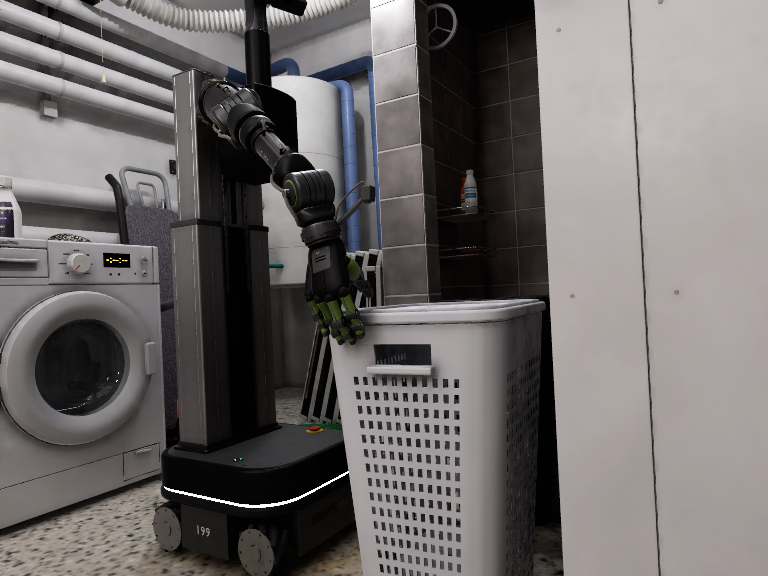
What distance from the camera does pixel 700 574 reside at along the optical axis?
644 mm

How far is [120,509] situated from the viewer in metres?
1.664

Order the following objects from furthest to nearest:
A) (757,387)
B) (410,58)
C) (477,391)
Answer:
(410,58) → (477,391) → (757,387)

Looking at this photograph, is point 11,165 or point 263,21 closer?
point 263,21

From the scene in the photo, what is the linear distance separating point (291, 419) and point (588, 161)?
2.381m

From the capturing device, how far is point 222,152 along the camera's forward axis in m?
1.383

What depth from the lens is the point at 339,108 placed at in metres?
3.227

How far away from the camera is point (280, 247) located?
3001 mm

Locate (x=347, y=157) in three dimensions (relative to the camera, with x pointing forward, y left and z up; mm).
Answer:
(3178, 212, 758)

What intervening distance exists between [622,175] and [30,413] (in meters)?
1.624

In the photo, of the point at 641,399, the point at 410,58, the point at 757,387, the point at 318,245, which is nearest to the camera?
the point at 757,387

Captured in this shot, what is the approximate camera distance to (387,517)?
0.891 metres

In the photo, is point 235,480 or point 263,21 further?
point 263,21

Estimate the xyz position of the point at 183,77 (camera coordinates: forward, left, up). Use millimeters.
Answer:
(1402, 514, 540)

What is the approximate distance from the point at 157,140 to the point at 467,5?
5.992 feet

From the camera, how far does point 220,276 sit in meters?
1.423

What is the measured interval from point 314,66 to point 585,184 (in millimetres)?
3363

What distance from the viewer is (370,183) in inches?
136.75

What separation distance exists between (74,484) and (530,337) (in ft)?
4.873

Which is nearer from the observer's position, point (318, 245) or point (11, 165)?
point (318, 245)

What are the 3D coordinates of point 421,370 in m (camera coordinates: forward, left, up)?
(0.820, -0.056, -0.124)

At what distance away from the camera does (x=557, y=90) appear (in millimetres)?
720

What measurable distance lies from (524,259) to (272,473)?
2.090 m
